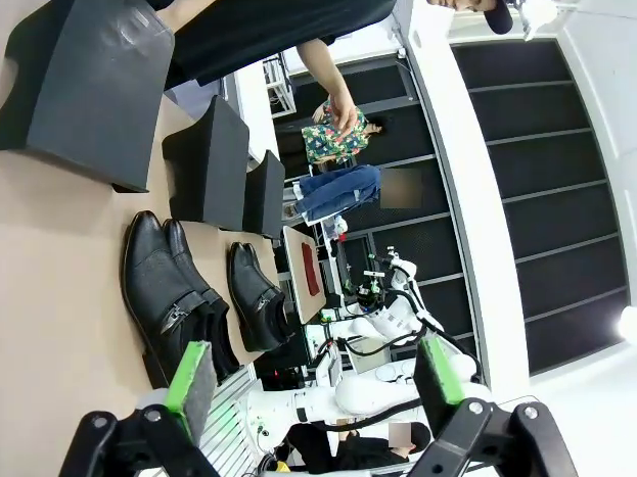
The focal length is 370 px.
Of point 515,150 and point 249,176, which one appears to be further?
point 515,150

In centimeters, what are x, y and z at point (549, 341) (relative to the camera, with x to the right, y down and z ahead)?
(329.2, 145.3, 442.9)

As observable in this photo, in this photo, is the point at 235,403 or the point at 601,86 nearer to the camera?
the point at 235,403

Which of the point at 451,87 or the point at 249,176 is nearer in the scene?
the point at 249,176

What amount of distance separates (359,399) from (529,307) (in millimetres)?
4535

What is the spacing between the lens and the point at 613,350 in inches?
164.69

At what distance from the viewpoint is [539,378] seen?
4.372m

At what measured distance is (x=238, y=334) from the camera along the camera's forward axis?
82.4 centimetres

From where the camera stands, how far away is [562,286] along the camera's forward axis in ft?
14.705

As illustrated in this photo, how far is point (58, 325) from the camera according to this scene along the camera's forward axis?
0.312 metres

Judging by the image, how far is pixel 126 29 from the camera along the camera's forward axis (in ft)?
1.153

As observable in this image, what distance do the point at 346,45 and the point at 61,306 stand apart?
5.857 meters

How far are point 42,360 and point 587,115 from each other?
666.8cm

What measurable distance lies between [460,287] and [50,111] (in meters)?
5.063

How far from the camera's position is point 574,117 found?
466.1cm

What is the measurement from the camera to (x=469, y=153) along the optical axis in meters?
4.795

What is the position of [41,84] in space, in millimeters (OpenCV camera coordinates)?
(-252, -142, 249)

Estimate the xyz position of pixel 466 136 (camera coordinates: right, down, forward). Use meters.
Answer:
(2.090, -1.449, 4.828)

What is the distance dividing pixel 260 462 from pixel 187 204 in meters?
0.864

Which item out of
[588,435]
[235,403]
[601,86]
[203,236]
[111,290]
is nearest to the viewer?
[111,290]

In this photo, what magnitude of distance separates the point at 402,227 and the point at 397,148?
1129 millimetres

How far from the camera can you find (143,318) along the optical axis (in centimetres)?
43.8

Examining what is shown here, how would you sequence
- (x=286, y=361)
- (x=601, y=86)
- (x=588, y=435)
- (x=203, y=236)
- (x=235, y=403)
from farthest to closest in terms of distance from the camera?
(x=601, y=86), (x=588, y=435), (x=286, y=361), (x=235, y=403), (x=203, y=236)
